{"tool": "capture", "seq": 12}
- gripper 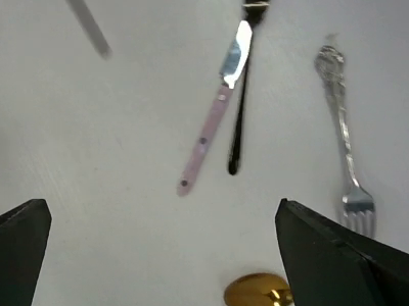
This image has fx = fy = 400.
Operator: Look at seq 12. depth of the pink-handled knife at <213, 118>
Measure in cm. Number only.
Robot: 40.3
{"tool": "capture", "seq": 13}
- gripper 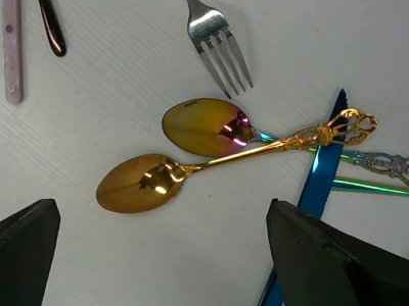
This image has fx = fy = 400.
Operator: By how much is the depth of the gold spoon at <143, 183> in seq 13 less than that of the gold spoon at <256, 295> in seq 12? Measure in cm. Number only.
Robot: 8.1
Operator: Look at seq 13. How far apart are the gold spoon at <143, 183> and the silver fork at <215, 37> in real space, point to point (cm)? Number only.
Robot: 11.6
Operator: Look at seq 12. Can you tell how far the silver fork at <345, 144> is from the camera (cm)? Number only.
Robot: 39.6
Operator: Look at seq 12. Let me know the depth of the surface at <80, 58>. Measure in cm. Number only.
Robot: 41.6
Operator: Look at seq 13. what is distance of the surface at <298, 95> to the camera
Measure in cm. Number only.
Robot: 29.7
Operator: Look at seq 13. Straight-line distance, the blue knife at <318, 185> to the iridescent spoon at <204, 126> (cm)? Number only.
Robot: 9.6
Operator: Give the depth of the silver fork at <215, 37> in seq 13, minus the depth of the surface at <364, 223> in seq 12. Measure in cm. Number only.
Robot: -10.8
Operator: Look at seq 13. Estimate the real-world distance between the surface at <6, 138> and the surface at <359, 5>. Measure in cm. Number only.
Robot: 28.3
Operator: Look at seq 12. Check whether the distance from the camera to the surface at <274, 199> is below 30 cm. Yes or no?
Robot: no
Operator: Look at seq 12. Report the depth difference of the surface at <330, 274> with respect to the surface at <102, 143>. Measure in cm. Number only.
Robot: -30.8
